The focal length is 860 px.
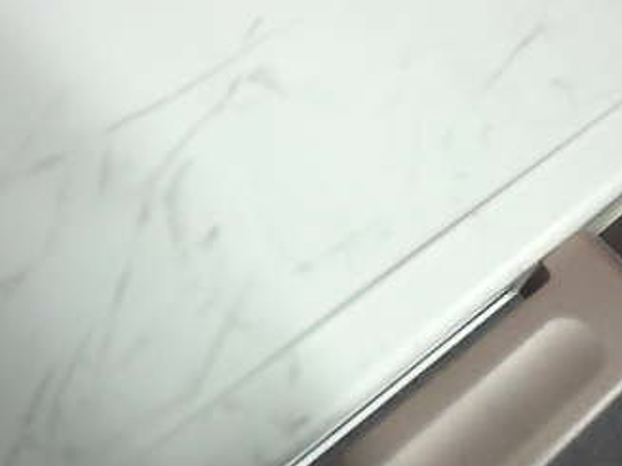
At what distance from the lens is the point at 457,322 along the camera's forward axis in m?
0.134

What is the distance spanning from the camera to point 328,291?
0.425 ft

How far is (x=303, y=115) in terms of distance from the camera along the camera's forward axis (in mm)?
143

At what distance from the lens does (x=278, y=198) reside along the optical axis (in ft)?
0.442

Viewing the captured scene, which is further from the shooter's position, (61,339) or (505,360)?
(505,360)

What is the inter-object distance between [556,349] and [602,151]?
36mm

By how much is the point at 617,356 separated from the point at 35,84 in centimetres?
10.6

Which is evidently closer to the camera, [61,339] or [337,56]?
[61,339]

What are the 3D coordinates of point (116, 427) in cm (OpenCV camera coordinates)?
(-2.6, 2.6, 11.4)

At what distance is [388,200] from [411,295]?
1.6 cm

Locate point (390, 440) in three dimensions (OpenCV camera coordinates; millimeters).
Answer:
(13, 33, 136)

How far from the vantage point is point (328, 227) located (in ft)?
0.441

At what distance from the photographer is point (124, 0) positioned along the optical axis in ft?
0.477

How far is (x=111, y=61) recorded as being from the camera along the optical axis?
140 mm

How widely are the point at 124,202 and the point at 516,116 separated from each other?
0.069m

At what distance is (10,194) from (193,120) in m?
0.030

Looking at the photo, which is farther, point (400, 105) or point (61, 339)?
point (400, 105)

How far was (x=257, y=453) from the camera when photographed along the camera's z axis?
0.384ft

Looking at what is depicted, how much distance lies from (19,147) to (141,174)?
0.017 metres

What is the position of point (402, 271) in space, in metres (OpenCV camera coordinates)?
(0.014, 0.006, 0.134)

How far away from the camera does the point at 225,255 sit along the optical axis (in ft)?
0.422
